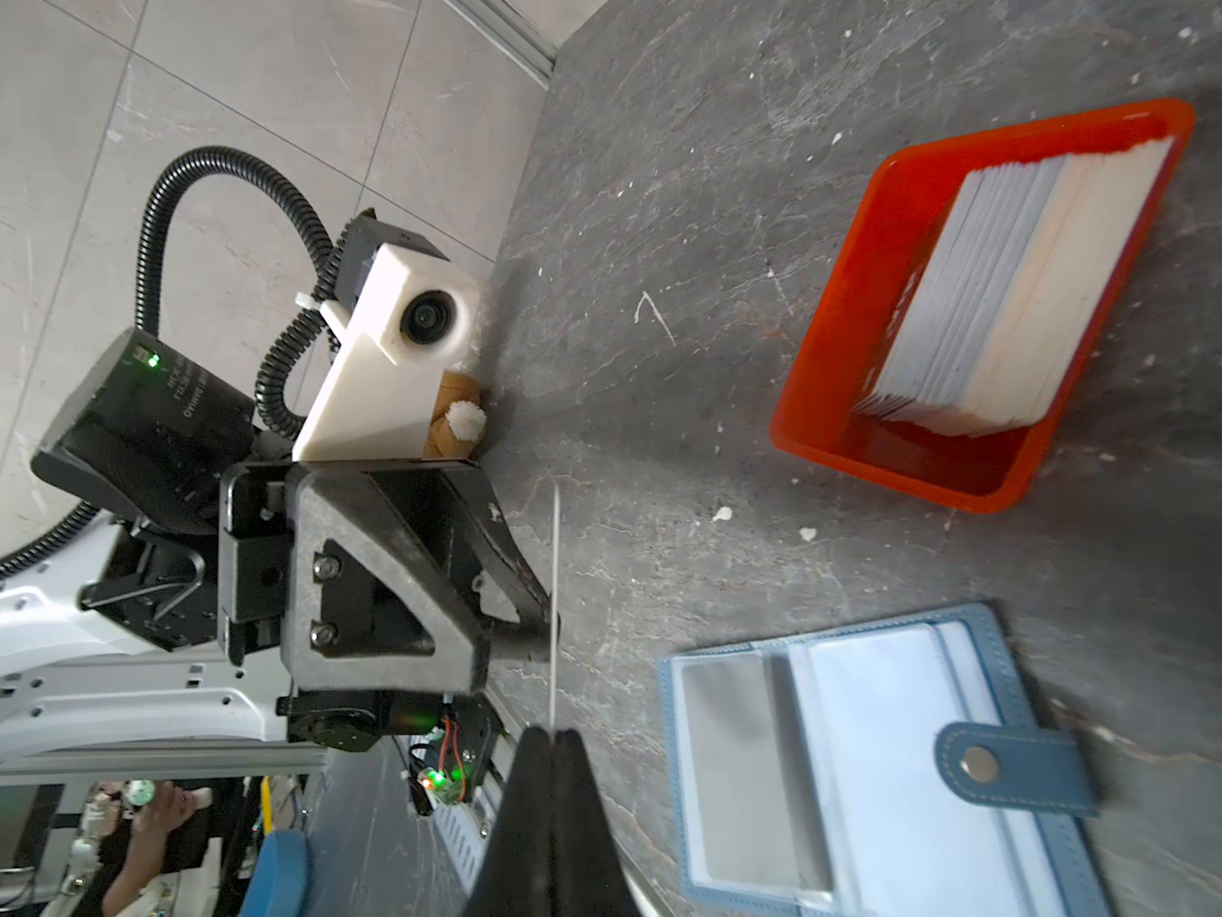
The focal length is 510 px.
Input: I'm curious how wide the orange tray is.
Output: 10.1 cm
